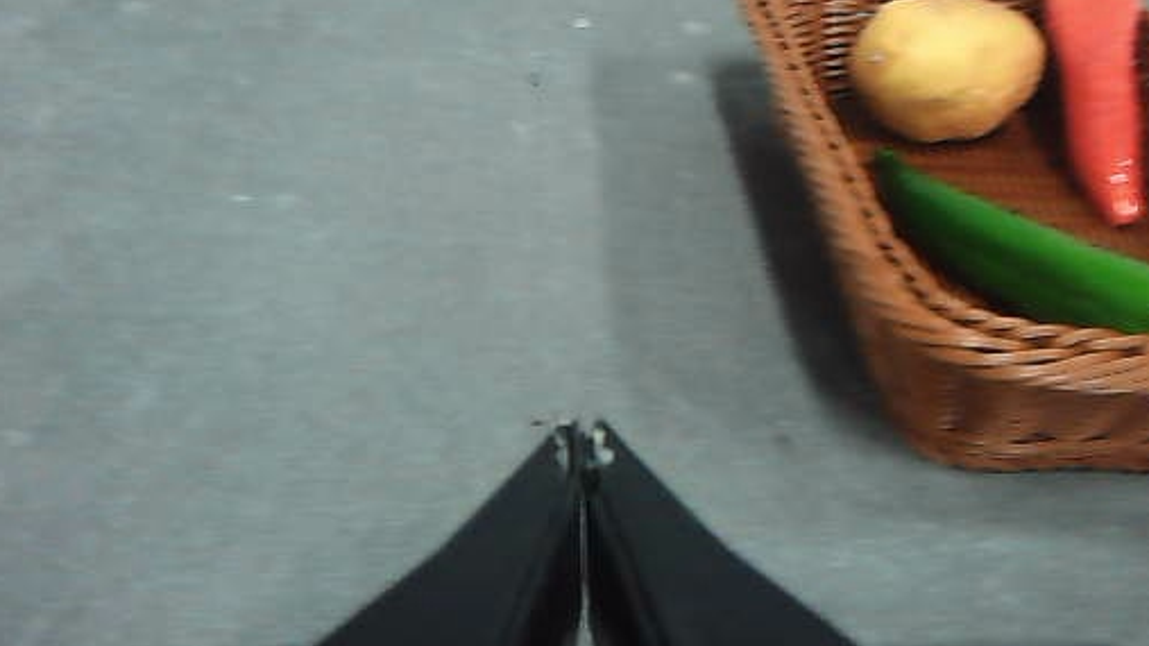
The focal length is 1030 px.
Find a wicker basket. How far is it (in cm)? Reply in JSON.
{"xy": [1020, 386], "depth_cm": 24.7}
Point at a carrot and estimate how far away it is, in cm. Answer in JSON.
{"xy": [1100, 78], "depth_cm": 42.8}
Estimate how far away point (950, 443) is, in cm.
29.1
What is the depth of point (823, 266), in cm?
38.2
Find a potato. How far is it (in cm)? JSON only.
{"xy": [950, 64], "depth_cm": 41.0}
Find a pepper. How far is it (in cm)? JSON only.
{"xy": [1054, 264], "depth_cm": 32.5}
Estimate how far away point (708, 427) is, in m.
0.305
